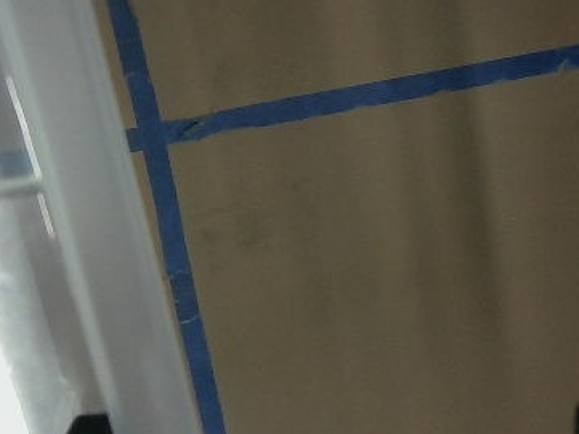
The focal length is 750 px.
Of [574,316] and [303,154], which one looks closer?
[303,154]

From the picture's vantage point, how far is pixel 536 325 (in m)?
0.351

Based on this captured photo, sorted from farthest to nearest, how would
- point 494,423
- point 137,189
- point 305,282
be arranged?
point 494,423, point 305,282, point 137,189

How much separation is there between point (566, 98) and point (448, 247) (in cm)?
8.2

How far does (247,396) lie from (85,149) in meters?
0.134

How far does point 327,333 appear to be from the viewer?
34.1 centimetres

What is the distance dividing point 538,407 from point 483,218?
0.337 feet

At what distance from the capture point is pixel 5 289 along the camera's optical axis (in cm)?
31.6

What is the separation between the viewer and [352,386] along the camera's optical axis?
13.83 inches

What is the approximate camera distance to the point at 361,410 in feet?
1.168

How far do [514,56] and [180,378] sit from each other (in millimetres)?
202

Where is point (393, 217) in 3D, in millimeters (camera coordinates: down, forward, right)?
(0, 326, 45)

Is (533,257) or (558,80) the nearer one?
(558,80)

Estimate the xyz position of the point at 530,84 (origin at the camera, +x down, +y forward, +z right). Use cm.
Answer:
(-5.6, 31.3, 10.2)

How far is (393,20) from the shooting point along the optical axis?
0.976 feet

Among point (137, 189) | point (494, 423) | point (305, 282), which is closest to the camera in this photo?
point (137, 189)

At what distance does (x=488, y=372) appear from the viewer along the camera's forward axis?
0.356m

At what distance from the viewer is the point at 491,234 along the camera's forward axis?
333mm

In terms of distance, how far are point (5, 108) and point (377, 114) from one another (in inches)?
5.92

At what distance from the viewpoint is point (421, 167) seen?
1.048ft

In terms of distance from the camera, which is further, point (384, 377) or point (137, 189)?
point (384, 377)

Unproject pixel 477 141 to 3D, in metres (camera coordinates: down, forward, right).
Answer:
(-0.032, 0.318, 0.080)

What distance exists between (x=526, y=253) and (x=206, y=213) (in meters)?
0.145
